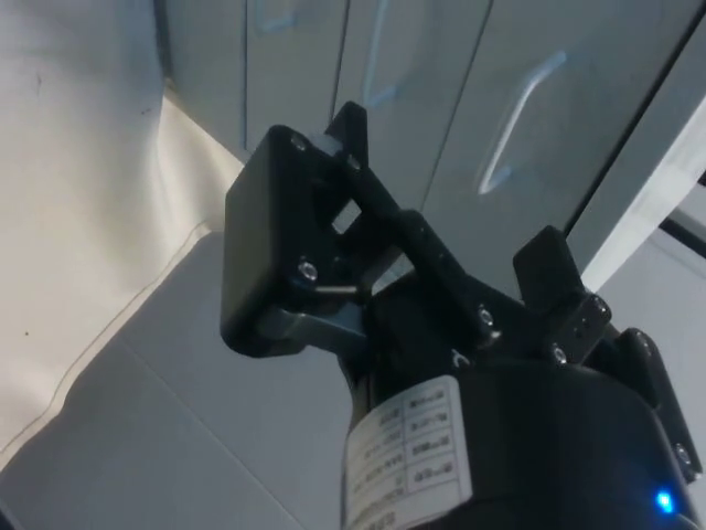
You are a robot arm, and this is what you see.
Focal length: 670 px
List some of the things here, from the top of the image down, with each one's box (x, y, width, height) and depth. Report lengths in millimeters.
1. gray metal cabinet: [424, 0, 276, 294]; 285 mm
2. gray metal cabinet: [336, 0, 153, 208]; 333 mm
3. gray metal cabinet: [246, 0, 100, 151]; 388 mm
4. white cloth: [0, 0, 242, 469]; 538 mm
5. gray metal cabinet: [158, 0, 88, 156]; 449 mm

